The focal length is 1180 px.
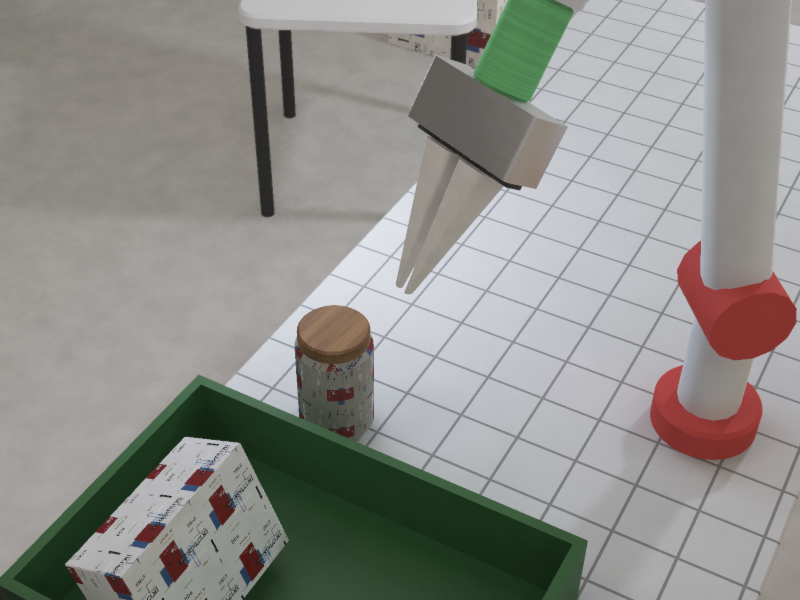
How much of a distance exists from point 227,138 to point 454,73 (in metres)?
1.812

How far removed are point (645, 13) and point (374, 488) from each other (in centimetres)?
102.9

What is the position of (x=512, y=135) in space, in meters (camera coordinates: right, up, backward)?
(0.083, 0.122, -0.874)

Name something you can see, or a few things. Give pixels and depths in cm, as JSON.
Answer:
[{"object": "jar", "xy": [335, 370], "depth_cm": 104.5}]

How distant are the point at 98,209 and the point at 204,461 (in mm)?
1622

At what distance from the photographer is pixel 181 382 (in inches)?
81.82

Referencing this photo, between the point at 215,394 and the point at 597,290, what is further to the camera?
the point at 597,290

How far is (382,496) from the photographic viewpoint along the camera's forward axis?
3.368ft

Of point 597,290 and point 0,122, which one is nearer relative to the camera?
point 597,290

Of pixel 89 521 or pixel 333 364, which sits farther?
pixel 333 364

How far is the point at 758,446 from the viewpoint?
43.94 inches

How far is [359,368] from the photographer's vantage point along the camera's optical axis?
41.53 inches

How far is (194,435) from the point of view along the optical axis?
108.7 centimetres

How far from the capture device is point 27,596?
2.930 feet

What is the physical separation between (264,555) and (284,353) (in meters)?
0.282

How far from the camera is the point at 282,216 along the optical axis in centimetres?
244.7

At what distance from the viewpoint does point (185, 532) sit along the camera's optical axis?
2.945 ft

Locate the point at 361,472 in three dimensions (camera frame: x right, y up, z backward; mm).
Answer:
(-33, -149, -1021)
